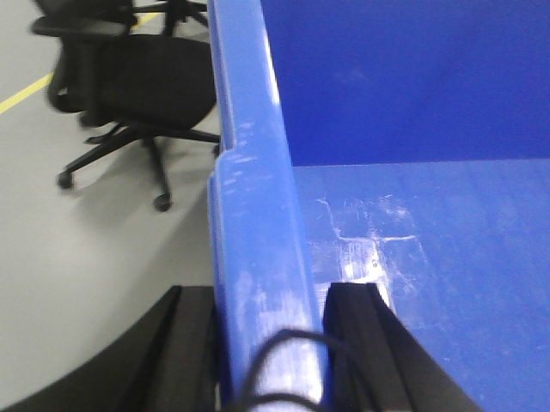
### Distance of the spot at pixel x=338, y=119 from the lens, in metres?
I'd say 0.290 m.

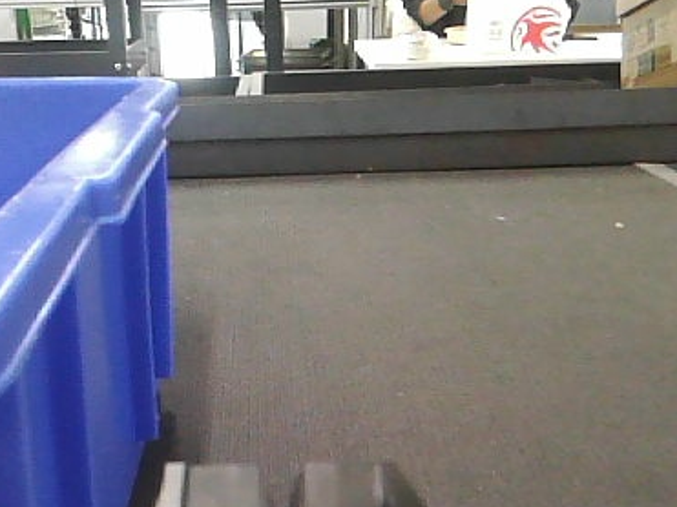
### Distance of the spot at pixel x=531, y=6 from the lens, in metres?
I'd say 2.372 m.

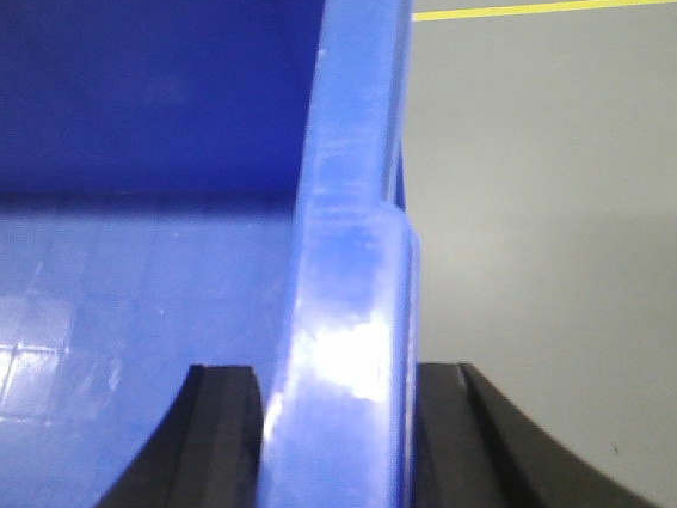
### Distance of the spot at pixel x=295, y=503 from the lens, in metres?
I'd say 0.085 m.

